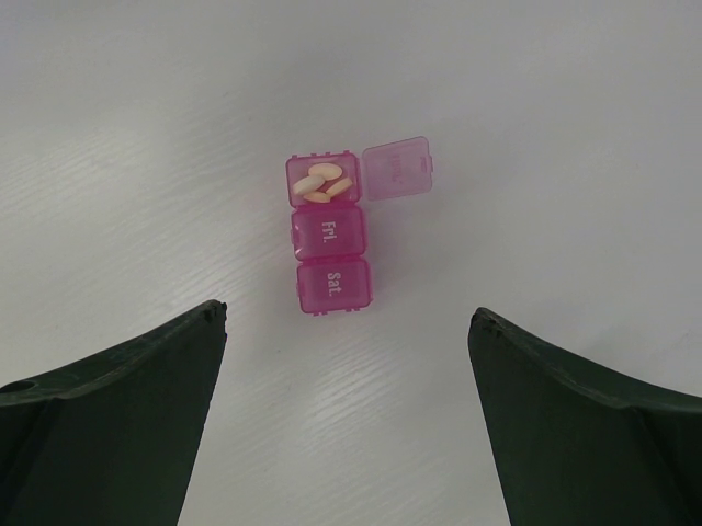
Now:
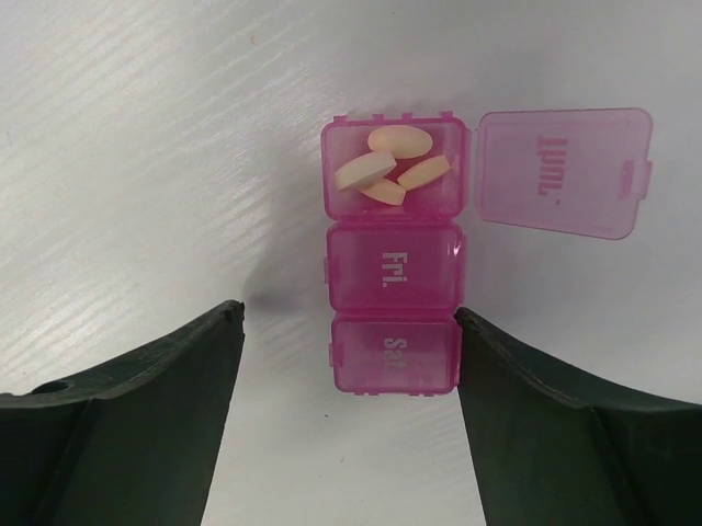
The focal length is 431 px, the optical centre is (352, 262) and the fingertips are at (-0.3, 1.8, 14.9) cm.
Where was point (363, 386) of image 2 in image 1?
[318, 307]
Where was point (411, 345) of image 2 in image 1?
[343, 277]
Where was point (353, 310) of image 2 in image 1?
[309, 259]
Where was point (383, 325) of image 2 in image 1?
[326, 266]
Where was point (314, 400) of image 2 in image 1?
[271, 339]
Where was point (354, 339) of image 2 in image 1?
[310, 277]
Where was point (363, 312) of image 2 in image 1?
[314, 260]
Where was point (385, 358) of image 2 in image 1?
[329, 287]
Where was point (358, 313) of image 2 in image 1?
[311, 261]
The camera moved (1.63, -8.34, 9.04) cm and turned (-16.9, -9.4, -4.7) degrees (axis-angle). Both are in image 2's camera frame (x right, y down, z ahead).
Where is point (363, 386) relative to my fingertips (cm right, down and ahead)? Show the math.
In image 1: (318, 307)
Lens distortion: small
Without the rotation = (318, 307) rotated by (16.9, 9.4, 4.7) degrees = (391, 178)
Disparity in y = 178 - 386 = -208 px
Pixels from centre = 178 - 262 = -84 px
Depth = (focal length * move down - pixels from centre * move ahead) / disparity = (431 * (-8.34) - (-84) * 9.04) / (-208) = (-3594.54 - (-759.36)) / (-208) = -2835.18 / (-208) = 13.6 cm
Right of the camera = (x - centre x) * depth / focal length = (363 - 352) * 13.6 / 431 = 0.3 cm
Down from the camera = (y - centre y) * depth / focal length = (386 - 262) * 13.6 / 431 = 3.9 cm
From the fingertips = (right, down, depth) - fingertips = (0.3, 3.9, 13.6) - (-0.3, 1.8, 14.9) = (0.6, 2.1, -1.3) cm
If I closed now, would that point be between the fingertips? yes
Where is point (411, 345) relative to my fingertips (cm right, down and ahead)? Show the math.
In image 1: (343, 277)
Lens distortion: small
Without the rotation = (343, 277) rotated by (16.9, 9.4, 4.7) degrees = (420, 149)
Disparity in y = 149 - 345 = -196 px
Pixels from centre = 149 - 262 = -113 px
Depth = (focal length * move down - pixels from centre * move ahead) / disparity = (431 * (-8.34) - (-113) * 9.04) / (-196) = (-3594.54 - (-1021.52)) / (-196) = -2573.02 / (-196) = 13.1 cm
Right of the camera = (x - centre x) * depth / focal length = (411 - 352) * 13.1 / 431 = 1.8 cm
Down from the camera = (y - centre y) * depth / focal length = (345 - 262) * 13.1 / 431 = 2.5 cm
From the fingertips = (right, down, depth) - fingertips = (1.8, 2.5, 13.1) - (-0.3, 1.8, 14.9) = (2.1, 0.7, -1.8) cm
If I closed now, would that point be between the fingertips? maybe
